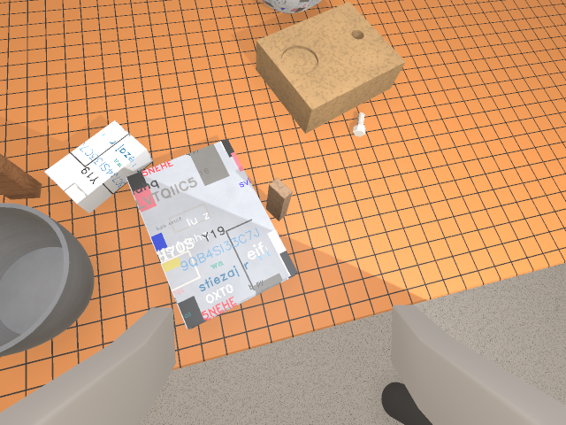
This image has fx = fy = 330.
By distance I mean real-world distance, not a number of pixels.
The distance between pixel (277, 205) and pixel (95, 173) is 21.6 cm.
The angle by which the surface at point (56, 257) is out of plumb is 90°.
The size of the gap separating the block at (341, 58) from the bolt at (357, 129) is 1.6 cm.
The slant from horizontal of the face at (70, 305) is 86°.
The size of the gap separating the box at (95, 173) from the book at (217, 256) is 0.5 cm.
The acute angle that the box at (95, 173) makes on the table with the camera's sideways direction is 49°.
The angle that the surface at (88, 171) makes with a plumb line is 90°.
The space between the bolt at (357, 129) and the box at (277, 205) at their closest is 15.8 cm.
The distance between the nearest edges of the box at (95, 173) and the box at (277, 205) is 16.1 cm.
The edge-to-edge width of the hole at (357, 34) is 1.8 cm.
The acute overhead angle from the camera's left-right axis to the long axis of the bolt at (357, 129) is 79°.
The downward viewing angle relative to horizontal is 69°.
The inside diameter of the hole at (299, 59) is 5.1 cm.
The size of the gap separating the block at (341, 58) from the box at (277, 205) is 11.7 cm.
